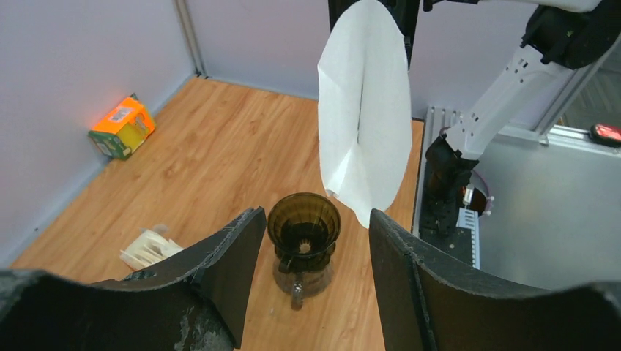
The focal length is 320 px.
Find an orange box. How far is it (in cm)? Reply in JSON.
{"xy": [121, 131], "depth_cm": 71.8}
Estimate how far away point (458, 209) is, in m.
0.668
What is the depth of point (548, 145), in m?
0.812
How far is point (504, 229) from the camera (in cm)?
64.9
